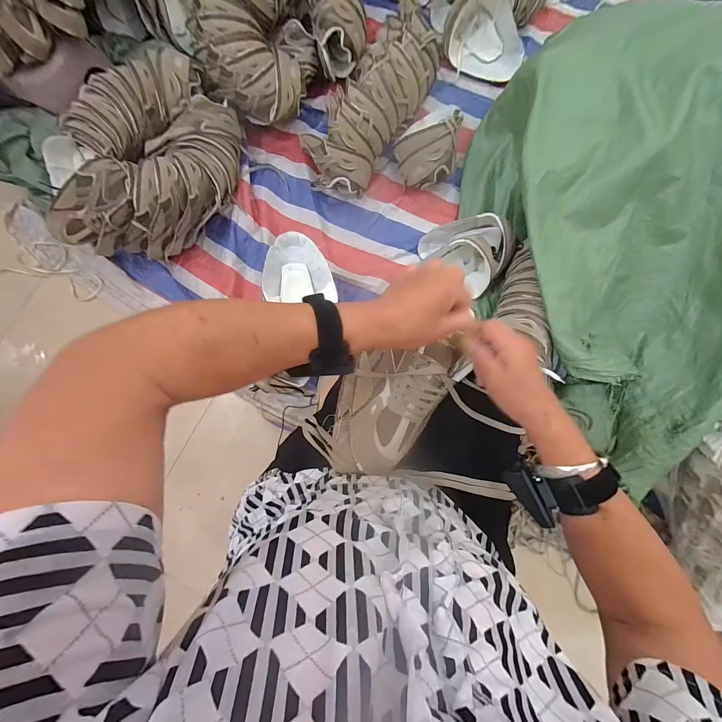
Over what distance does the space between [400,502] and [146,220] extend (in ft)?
2.849

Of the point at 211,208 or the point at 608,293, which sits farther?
the point at 211,208

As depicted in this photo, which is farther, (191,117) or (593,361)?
(191,117)

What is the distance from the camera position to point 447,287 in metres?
0.286

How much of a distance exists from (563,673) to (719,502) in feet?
2.094

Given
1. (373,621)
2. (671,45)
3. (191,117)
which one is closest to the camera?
(373,621)

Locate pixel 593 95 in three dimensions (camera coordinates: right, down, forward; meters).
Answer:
(0.484, -0.552, 0.644)

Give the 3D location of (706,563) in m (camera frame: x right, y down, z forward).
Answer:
(0.671, 0.394, 0.601)

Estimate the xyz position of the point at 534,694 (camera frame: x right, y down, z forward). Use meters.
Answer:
(0.112, 0.216, 0.201)

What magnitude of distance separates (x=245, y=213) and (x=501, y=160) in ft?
2.303

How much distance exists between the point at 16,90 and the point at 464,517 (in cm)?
135.2

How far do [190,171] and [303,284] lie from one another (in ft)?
1.270

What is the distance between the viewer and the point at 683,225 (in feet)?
2.139

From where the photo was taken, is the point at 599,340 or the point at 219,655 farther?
the point at 599,340

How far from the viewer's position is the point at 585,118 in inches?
25.45

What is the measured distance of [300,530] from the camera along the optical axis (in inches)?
9.41

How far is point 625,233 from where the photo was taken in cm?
67.6

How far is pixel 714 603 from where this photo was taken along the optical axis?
1.896 feet

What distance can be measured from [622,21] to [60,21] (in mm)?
1236

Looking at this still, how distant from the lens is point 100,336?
0.641 ft

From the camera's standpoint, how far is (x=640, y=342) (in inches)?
28.92

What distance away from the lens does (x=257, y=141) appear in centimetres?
91.8

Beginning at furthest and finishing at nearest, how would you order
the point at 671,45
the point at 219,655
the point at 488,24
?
the point at 488,24
the point at 671,45
the point at 219,655
